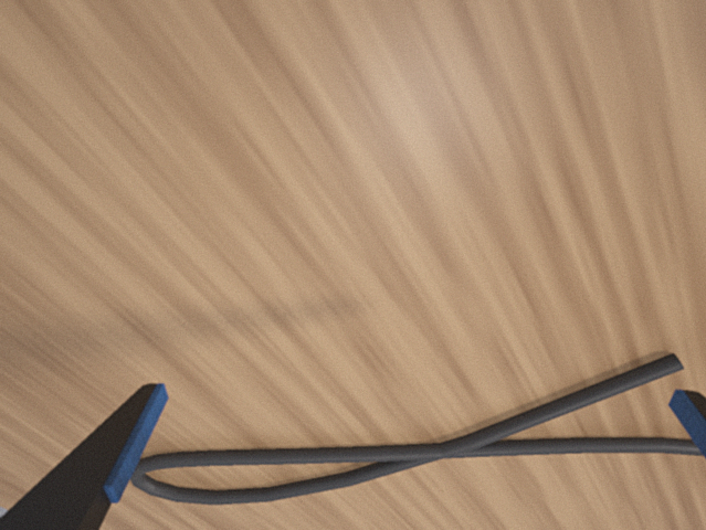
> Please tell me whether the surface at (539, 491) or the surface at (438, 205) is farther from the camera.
the surface at (539, 491)
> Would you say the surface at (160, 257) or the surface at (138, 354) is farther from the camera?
the surface at (138, 354)
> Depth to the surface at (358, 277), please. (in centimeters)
13.5 centimetres
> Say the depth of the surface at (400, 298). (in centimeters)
14.0 centimetres
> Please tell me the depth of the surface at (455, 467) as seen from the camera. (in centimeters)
18.9 centimetres
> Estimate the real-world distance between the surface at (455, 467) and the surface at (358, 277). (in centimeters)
10.3 centimetres
